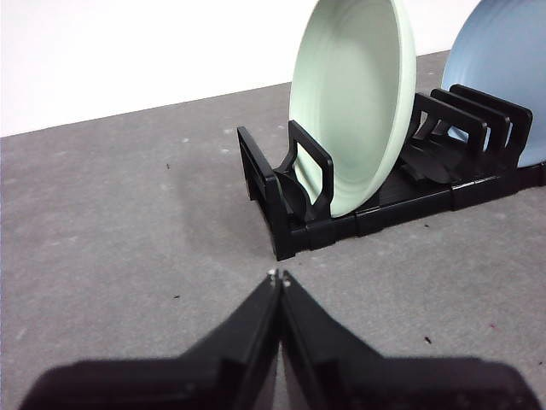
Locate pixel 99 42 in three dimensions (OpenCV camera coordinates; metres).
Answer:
(-0.311, -0.282, 0.672)

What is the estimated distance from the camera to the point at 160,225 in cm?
39.2

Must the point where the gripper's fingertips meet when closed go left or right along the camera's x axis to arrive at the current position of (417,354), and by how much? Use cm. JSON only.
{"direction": "right", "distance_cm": 8.3}

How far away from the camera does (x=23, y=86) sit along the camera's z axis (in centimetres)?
67.0

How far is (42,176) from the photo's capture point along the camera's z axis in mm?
528

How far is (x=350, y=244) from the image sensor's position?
0.33 meters

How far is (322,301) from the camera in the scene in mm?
282

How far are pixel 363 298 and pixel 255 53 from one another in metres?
0.61

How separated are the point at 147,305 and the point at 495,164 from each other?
32.0 cm

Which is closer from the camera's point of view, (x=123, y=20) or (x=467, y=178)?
(x=467, y=178)

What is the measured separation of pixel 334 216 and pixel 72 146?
0.48 metres

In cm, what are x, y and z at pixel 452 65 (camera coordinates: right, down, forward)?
(19.5, -15.8, 43.8)

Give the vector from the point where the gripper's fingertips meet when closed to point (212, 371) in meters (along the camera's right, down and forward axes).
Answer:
(-0.010, -0.006, -0.068)

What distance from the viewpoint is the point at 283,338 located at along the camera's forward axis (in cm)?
11.1

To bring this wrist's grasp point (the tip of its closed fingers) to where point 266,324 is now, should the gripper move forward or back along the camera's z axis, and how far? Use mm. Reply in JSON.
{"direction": "back", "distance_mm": 28}

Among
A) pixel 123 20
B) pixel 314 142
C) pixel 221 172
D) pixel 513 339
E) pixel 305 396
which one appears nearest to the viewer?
pixel 305 396

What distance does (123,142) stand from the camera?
23.70 inches

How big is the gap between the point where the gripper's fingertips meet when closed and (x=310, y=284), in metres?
0.18

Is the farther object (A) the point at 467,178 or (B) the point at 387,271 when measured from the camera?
(A) the point at 467,178

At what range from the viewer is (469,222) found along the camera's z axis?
0.34 metres

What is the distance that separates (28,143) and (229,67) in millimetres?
376

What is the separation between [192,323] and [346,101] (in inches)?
9.20

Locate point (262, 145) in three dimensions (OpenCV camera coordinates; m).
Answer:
(-0.024, -0.083, 0.537)

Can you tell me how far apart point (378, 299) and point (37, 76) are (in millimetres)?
689

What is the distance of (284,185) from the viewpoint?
0.39 metres

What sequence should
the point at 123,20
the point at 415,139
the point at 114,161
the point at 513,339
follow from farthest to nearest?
the point at 123,20 > the point at 114,161 > the point at 415,139 > the point at 513,339
